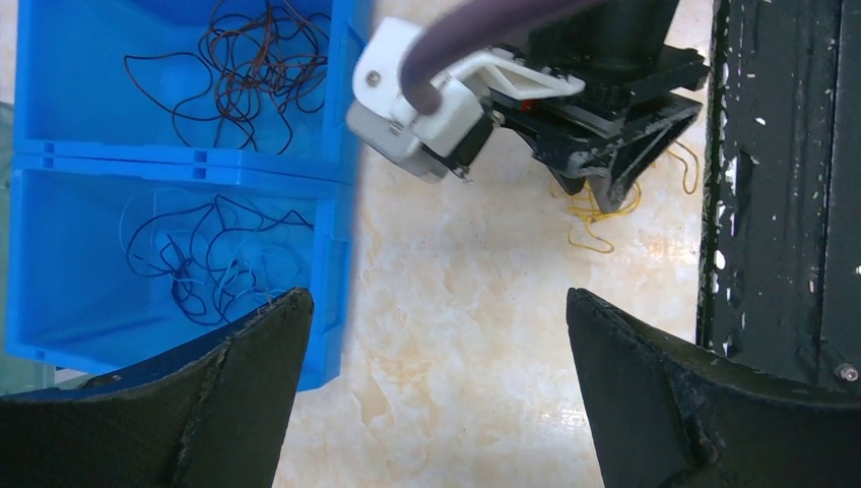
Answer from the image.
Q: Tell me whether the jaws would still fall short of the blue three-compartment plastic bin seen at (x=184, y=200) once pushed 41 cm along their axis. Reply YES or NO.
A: NO
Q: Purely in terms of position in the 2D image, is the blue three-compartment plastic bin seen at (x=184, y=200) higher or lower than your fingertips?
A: higher
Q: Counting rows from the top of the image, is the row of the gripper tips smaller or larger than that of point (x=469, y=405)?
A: smaller
